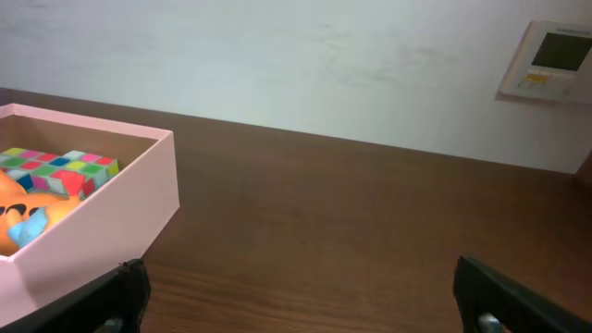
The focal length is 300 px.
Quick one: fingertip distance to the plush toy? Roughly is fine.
26 centimeters.
